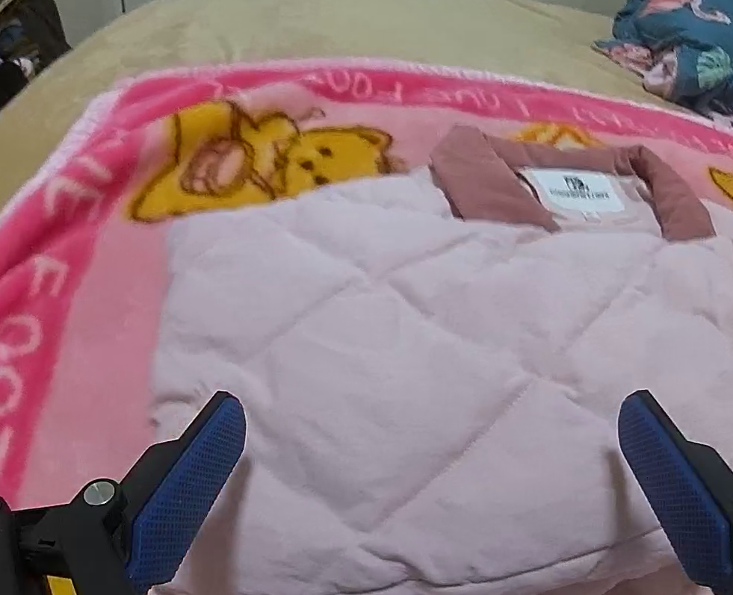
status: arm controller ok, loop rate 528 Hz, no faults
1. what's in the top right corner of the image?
It's a bunched-up piece of teal patterned fabric.
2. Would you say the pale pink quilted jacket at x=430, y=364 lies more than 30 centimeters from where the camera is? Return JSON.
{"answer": false}
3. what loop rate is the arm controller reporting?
The arm controller reports a loop rate of 528 Hz.
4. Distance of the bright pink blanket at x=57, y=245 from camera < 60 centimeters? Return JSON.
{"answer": true}
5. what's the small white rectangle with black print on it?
a clothing label
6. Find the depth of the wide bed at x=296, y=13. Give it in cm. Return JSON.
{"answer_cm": 85.3}
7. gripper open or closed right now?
The gripper is open.
